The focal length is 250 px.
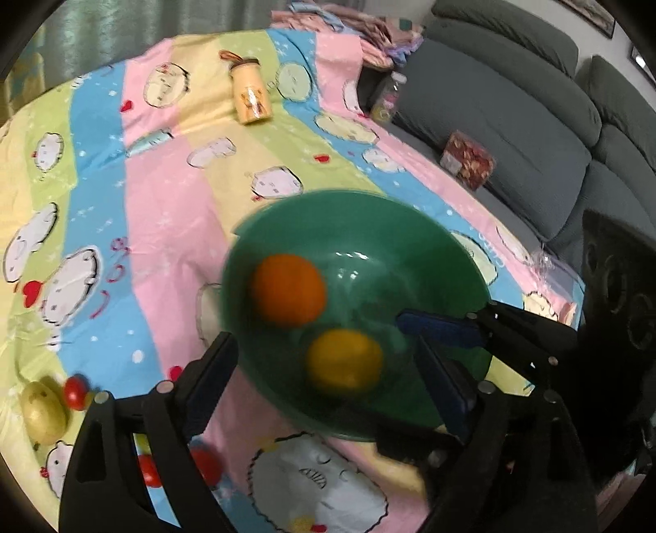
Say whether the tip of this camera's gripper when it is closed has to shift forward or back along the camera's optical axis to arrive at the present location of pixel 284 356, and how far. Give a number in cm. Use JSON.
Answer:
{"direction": "forward", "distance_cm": 5.4}

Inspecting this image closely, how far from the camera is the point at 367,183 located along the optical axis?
37.5cm

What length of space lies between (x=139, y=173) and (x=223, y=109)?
0.236 m

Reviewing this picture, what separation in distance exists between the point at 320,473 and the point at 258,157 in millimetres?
394

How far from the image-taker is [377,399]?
0.182m

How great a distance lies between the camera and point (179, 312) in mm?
185

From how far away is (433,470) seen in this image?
2.43 inches

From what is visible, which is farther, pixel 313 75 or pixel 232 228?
pixel 313 75

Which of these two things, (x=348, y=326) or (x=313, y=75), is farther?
(x=313, y=75)

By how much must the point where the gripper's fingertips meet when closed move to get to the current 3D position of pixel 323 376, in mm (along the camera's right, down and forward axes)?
(-3, 34, 18)

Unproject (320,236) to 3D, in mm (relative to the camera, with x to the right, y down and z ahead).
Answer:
(-8, -30, 240)

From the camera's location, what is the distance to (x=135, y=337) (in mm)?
171

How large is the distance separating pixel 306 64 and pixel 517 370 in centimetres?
68.8

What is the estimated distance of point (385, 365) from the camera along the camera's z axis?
0.208 m

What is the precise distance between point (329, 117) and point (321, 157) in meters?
0.229

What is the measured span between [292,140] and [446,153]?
365 millimetres

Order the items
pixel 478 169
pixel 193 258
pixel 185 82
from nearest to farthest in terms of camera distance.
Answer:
pixel 193 258 < pixel 185 82 < pixel 478 169

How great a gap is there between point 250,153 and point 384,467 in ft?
1.416

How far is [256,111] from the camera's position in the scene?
1.287 ft

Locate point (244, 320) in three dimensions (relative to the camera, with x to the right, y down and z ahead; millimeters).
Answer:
(-58, 36, 164)

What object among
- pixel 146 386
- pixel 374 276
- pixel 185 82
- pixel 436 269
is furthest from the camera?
pixel 185 82

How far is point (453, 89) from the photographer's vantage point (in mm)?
497

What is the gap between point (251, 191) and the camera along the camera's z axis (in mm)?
304

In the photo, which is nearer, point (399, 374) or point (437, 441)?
point (437, 441)

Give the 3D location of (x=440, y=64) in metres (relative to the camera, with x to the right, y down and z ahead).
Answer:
(0.328, -0.597, 0.502)

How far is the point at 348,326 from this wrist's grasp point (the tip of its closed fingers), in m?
0.098

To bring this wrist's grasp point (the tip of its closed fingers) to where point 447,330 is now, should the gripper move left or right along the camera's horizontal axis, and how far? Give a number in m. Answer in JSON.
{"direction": "right", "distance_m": 0.072}
